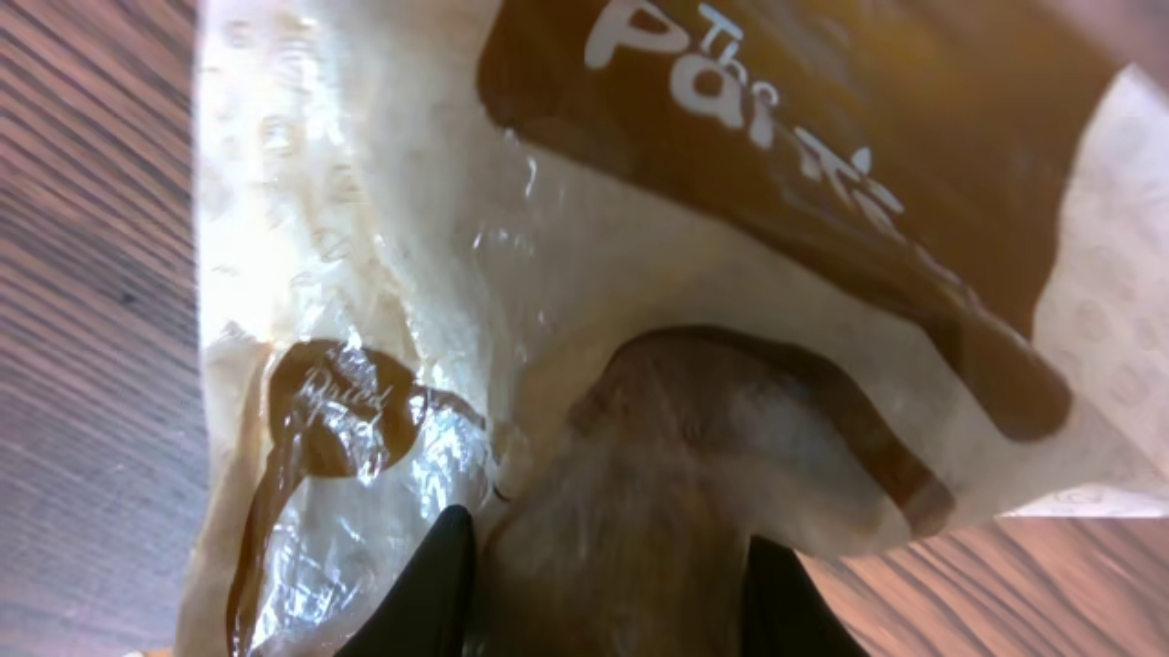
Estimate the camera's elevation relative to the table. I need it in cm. 10.1
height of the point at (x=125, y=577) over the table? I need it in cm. 0.0
